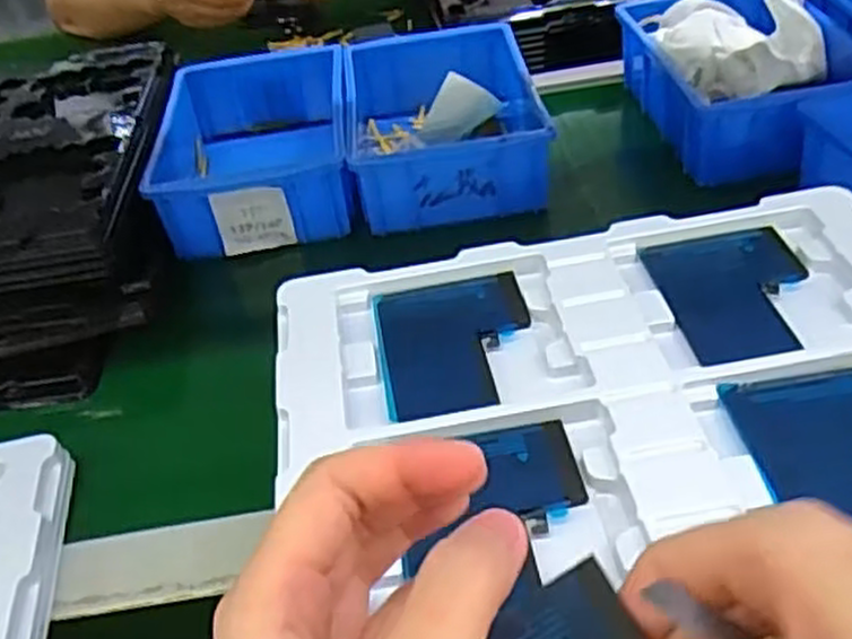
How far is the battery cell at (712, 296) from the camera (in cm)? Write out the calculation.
Edges: (661, 295), (807, 269)
True span ≈ 6.7 cm
Apparent span = √((807 - 661)² + (295 - 269)²) = 148 px
Focal length ≈ 860 px
Distance from the camera = focal length × true span / apparent span = 860 × 6.7 / 148 = 38.9 cm
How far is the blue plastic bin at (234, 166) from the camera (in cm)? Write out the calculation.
Edges: (246, 56), (246, 254)
True span ≈ 15.0 cm
Apparent span = 254 - 56 = 198 px
Distance from the camera = focal length × true span / apparent span = 860 × 15.0 / 198 = 65.2 cm
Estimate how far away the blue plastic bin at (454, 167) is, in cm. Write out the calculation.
Edges: (448, 29), (448, 225)
True span ≈ 14.8 cm
Apparent span = 225 - 29 = 196 px
Distance from the camera = focal length × true span / apparent span = 860 × 14.8 / 196 = 64.9 cm
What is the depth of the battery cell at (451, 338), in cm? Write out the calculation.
Edges: (379, 349), (531, 322)
True span ≈ 6.9 cm
Apparent span = √((531 - 379)² + (349 - 322)²) = 154 px
Distance from the camera = focal length × true span / apparent span = 860 × 6.9 / 154 = 38.5 cm
